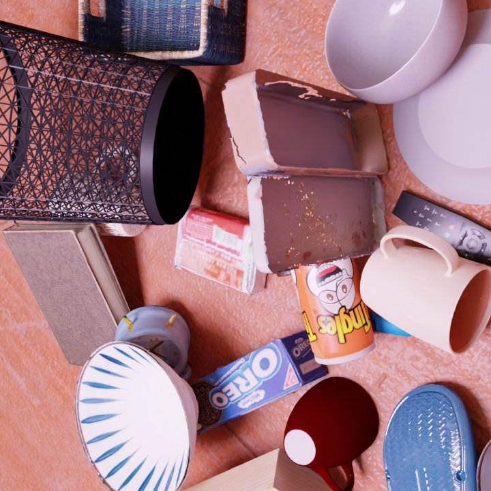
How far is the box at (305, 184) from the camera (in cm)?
53.0
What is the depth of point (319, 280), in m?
0.57
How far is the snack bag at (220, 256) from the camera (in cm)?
70.9
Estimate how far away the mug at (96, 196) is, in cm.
77.6
